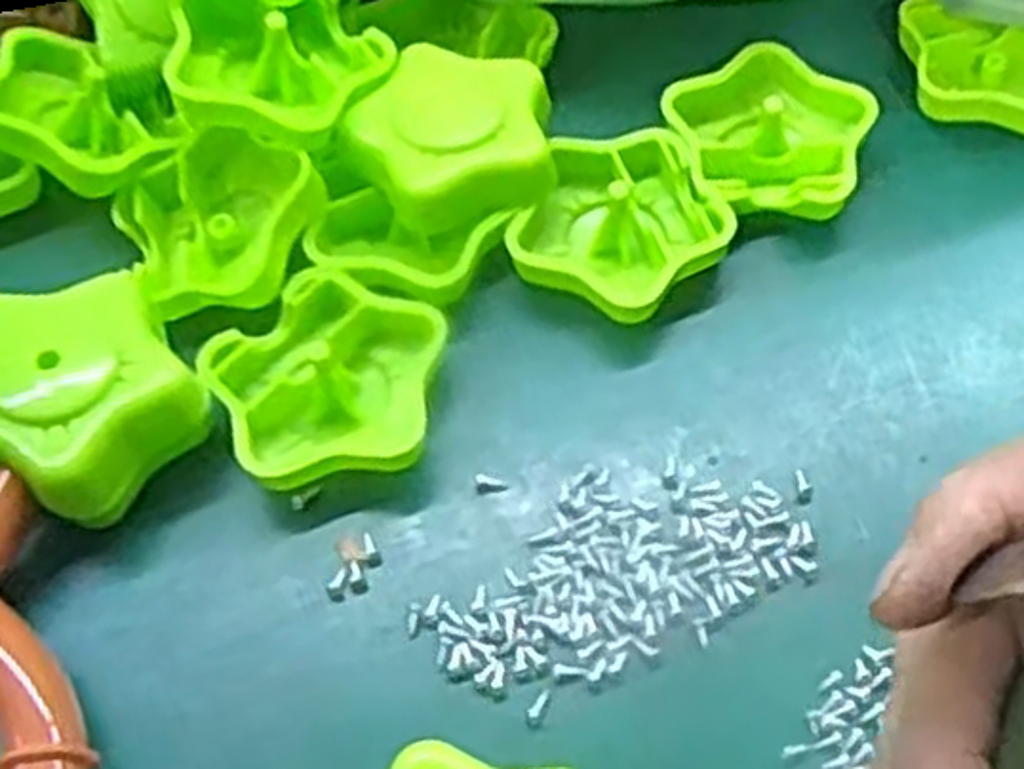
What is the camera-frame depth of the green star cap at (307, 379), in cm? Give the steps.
Opposite edges: (195, 360), (439, 360)
Real span parallel to the image plane: about 7.1 cm
Apparent span = 439 - 195 = 244 px
Focal length: about 1310 px
Depth = focal length * real span / apparent span = 1310 * 7.1 / 244 = 38.1 cm
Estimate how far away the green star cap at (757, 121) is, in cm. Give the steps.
Opposite edges: (661, 110), (880, 110)
Real span parallel to the image plane: about 7.4 cm
Apparent span = 880 - 661 = 219 px
Depth = focal length * real span / apparent span = 1310 * 7.4 / 219 = 44.3 cm
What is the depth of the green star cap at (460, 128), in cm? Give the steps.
Opposite edges: (342, 138), (547, 138)
Real span parallel to the image plane: about 6.5 cm
Apparent span = 547 - 342 = 205 px
Depth = focal length * real span / apparent span = 1310 * 6.5 / 205 = 41.5 cm
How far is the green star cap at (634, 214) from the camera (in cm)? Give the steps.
Opposite edges: (549, 142), (734, 235)
Real span parallel to the image plane: about 6.5 cm
Apparent span = sqrt((734 - 549)^2 + (235 - 142)^2) = 207 px
Depth = focal length * real span / apparent span = 1310 * 6.5 / 207 = 41.1 cm
